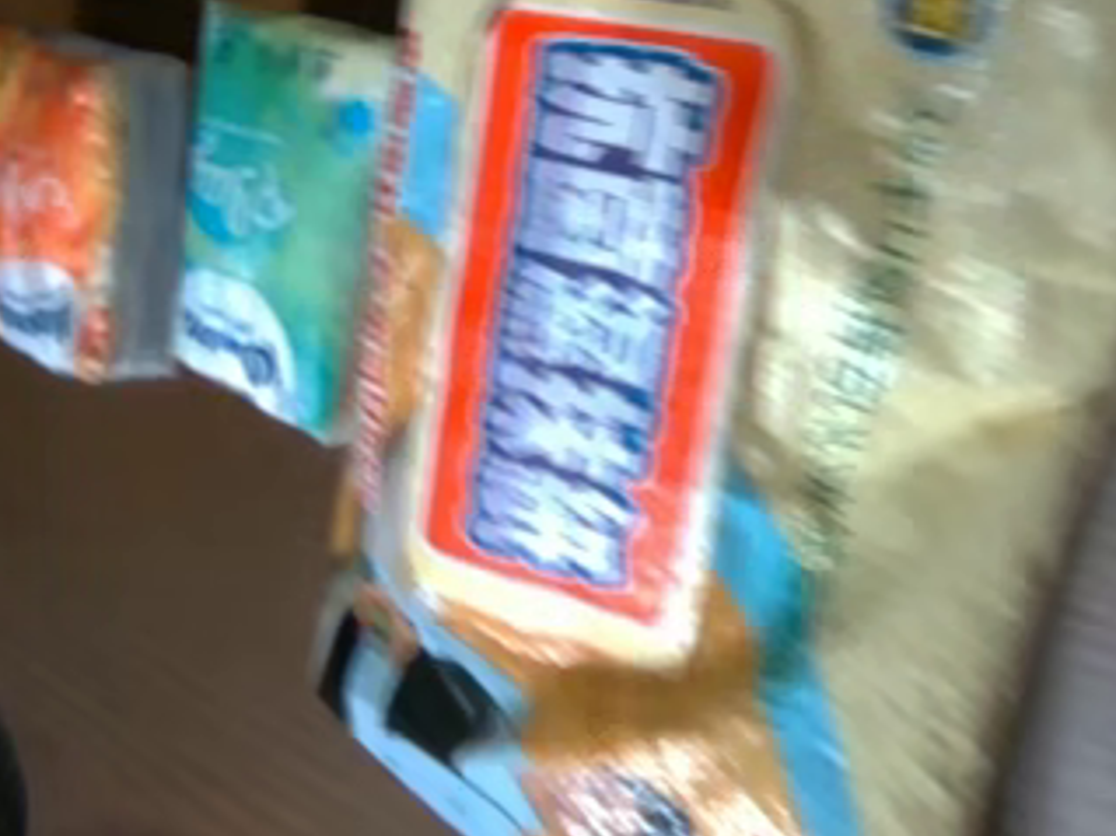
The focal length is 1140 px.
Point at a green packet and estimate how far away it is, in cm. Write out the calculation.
Position in the image: (292, 75)
Opposite edges: (248, 396), (302, 19)
Apparent span = sqrt((302 - 248)^2 + (396 - 19)^2) = 381 px
True span: about 7.0 cm
Depth = focal length * true span / apparent span = 1140 * 7.0 / 381 = 20.9 cm
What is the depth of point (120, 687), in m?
0.314
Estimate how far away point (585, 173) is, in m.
0.158
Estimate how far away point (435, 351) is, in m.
0.175
